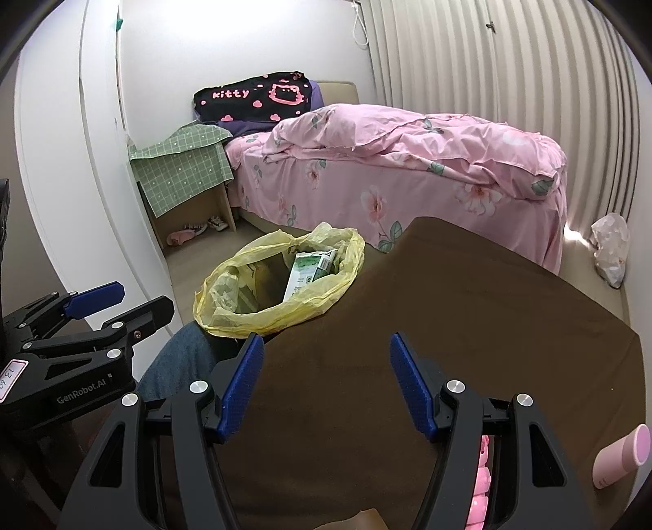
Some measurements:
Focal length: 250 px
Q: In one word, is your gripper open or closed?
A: Open
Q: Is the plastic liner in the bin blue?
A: No, the plastic liner is yellow.
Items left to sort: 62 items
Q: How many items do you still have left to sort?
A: I still have 62 items left to sort.
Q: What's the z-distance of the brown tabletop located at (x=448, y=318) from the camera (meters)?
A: 0.263
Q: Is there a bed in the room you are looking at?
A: Yes, there is a bed in the background.
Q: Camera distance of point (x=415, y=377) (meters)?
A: 0.083
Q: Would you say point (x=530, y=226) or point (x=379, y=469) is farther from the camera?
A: point (x=530, y=226)
